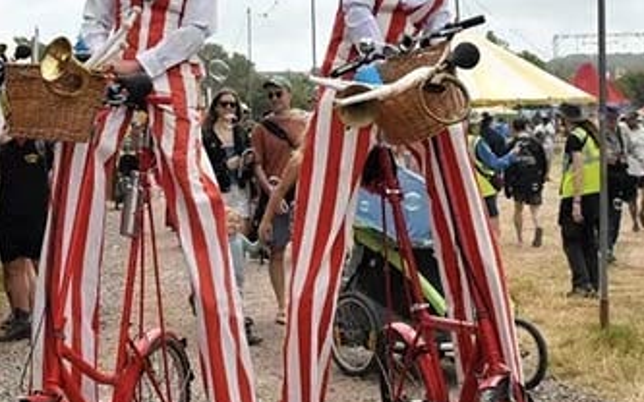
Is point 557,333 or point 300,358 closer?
point 300,358

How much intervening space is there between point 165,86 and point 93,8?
1.65ft

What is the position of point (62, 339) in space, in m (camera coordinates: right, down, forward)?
(-0.92, 0.49, 4.20)

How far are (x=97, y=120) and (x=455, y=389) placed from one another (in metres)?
3.08

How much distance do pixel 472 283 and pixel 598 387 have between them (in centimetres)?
293

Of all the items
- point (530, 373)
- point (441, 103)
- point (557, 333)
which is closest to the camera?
point (441, 103)

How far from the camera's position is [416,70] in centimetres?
391

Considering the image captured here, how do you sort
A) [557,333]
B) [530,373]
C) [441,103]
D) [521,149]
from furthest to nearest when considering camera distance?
[521,149] > [557,333] > [530,373] > [441,103]

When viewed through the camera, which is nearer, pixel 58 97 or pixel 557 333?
pixel 58 97

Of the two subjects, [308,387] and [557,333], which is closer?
[308,387]

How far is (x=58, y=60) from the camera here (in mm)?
4040

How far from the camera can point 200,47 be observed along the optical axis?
4434mm

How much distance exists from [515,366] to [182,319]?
550cm

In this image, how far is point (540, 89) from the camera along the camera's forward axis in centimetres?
1680

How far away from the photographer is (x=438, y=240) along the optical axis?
14.5ft

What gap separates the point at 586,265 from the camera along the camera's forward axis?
10.8 metres

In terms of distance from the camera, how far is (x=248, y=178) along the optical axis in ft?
32.3

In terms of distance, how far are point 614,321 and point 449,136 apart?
213 inches

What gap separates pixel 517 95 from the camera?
16.6 metres

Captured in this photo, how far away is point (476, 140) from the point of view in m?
16.4

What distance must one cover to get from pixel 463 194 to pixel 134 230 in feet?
4.24

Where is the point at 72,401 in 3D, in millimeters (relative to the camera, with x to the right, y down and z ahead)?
(-872, 699, 4128)

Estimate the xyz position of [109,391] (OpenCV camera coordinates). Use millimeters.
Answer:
(-863, 772, 4786)
